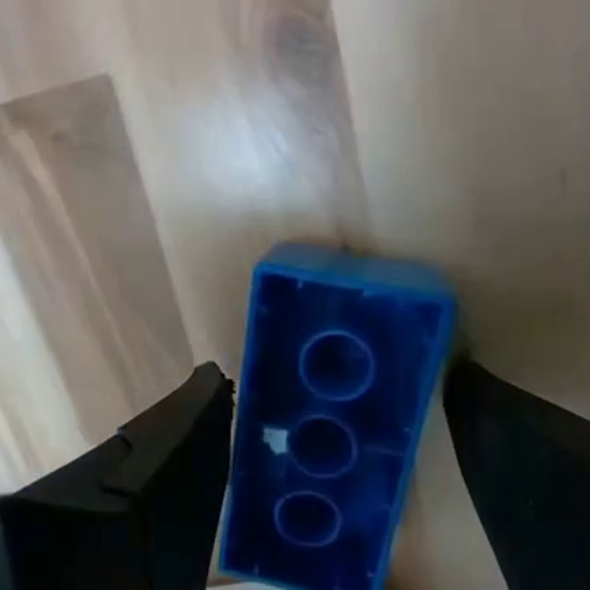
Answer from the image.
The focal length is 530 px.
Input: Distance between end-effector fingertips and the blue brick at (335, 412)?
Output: 0.016 metres
